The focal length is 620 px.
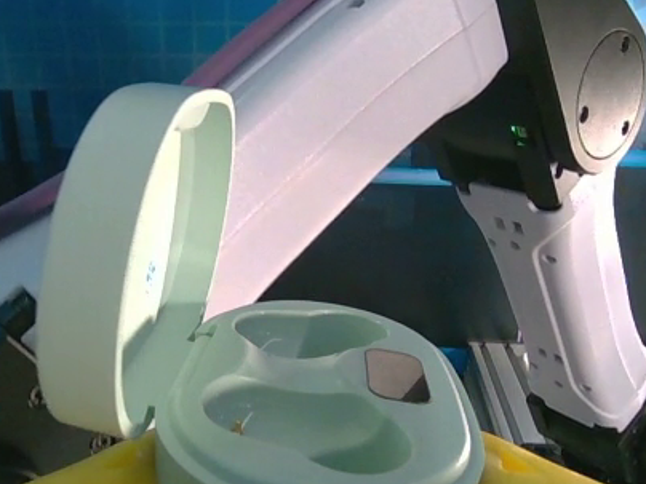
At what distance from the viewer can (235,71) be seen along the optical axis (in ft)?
0.66

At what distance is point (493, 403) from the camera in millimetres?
649

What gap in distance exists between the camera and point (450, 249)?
748mm

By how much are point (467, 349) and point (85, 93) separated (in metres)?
0.55

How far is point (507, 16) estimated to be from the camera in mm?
222

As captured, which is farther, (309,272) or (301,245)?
(309,272)

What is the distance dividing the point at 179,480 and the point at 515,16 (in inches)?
8.05

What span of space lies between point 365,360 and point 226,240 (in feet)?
0.32

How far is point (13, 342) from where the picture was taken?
0.14m

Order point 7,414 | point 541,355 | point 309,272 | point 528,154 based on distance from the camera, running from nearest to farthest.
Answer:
point 7,414 → point 528,154 → point 541,355 → point 309,272

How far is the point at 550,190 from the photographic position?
27.0 cm

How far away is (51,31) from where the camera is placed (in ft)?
2.29

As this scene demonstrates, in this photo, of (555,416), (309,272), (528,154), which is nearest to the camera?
(528,154)

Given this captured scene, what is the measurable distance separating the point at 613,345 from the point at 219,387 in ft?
1.11

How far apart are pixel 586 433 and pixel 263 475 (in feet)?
1.31

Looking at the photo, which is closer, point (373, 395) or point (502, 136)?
point (373, 395)

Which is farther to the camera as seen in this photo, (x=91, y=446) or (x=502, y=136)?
(x=502, y=136)

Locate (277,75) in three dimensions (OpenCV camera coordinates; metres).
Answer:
(-0.014, -0.050, 0.187)

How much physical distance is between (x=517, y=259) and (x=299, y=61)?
0.18m

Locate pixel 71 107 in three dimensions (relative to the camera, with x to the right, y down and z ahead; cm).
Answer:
(-29.7, -15.8, 72.5)

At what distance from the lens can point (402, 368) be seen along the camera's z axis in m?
0.09

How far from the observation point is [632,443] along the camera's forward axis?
15.51 inches

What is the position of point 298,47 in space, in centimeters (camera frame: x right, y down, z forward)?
(-0.8, -6.1, 19.5)
